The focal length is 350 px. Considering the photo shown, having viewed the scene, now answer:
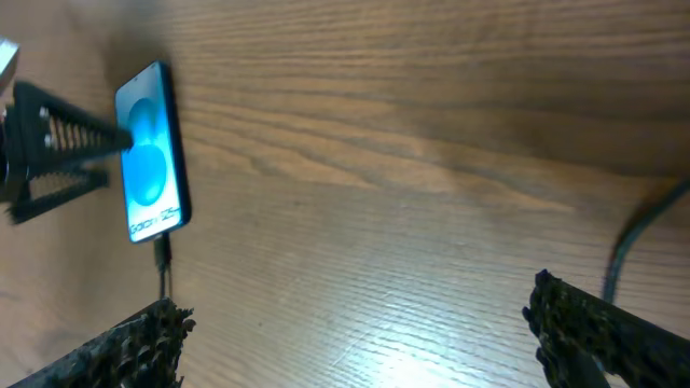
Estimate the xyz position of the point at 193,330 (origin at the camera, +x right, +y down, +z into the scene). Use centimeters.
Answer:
(-11.9, 11.1, 27.9)

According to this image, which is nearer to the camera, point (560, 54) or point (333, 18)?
point (560, 54)

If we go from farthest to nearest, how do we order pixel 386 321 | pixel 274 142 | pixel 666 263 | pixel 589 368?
pixel 274 142 → pixel 386 321 → pixel 666 263 → pixel 589 368

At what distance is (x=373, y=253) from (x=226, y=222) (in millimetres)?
124

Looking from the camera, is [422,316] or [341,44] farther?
[341,44]

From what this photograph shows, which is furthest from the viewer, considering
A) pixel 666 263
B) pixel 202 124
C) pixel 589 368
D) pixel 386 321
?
pixel 202 124

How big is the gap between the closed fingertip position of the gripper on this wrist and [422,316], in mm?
118

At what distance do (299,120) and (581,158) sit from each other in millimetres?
171

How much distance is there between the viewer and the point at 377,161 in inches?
8.61

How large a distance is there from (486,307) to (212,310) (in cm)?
20.0

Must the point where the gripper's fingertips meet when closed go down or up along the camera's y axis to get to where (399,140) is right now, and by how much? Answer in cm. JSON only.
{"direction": "up", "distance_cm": 6.6}

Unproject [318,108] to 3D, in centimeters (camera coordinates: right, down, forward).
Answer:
(-1.6, -5.8, 24.2)

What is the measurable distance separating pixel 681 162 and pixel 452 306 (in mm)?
123

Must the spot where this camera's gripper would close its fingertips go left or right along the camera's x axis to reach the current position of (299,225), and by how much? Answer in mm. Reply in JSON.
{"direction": "left", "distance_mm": 29}

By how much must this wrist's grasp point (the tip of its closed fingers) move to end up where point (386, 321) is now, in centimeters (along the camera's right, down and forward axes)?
(2.7, 4.2, 11.2)

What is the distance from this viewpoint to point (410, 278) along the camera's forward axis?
7.99 inches

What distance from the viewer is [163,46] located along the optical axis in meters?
0.328

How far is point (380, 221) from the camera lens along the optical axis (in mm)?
215

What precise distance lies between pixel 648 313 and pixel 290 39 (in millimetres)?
263

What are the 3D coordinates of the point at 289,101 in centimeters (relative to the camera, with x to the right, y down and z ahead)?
(-3.8, -6.6, 25.4)

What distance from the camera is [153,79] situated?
31.3 cm

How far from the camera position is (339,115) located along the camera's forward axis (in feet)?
0.770

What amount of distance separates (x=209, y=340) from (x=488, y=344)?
20.3 cm

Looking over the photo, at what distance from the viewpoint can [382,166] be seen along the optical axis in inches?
8.54

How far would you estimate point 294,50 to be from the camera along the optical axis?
0.841ft

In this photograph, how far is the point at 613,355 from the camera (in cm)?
6.5

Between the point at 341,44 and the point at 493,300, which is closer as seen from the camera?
the point at 493,300
